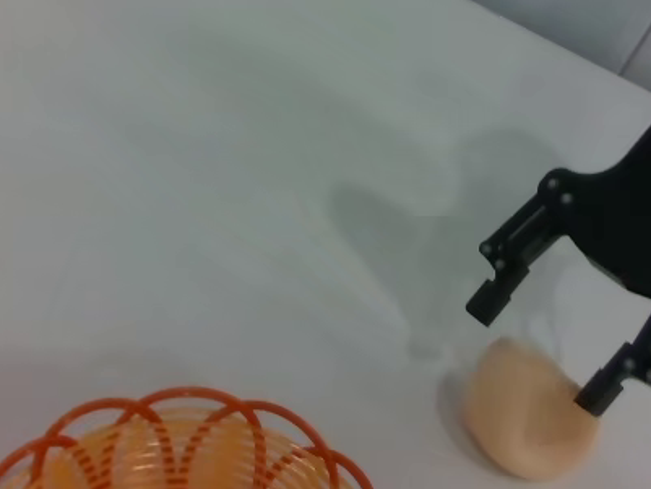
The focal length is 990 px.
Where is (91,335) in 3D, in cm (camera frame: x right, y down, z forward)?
(-9.9, 3.8, 41.7)

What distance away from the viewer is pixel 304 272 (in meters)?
0.503

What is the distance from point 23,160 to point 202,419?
0.190 meters

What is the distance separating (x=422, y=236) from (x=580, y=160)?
202mm

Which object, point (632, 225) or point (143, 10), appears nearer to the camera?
point (632, 225)

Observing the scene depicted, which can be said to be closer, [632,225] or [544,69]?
[632,225]

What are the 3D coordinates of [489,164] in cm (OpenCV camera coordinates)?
(10.9, -5.3, 66.0)

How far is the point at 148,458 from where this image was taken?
0.346 meters

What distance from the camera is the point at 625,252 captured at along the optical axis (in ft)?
1.333

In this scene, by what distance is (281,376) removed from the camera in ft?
1.460

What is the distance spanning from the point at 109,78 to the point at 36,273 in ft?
0.555

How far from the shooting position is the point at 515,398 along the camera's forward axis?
45.4 centimetres

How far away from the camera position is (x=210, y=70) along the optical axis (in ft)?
1.994

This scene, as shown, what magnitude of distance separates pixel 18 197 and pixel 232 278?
108mm

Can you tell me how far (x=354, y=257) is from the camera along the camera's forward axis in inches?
20.83

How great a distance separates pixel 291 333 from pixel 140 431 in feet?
0.433

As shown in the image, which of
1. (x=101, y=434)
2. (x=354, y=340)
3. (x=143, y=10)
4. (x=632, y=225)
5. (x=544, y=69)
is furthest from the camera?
(x=544, y=69)

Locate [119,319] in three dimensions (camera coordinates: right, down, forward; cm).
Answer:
(-9.0, 3.3, 43.0)

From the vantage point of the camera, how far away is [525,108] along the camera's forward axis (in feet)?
2.444

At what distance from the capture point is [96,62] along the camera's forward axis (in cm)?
56.5

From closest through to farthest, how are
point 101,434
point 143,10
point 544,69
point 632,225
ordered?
point 101,434, point 632,225, point 143,10, point 544,69

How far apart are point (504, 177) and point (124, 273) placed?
298 millimetres
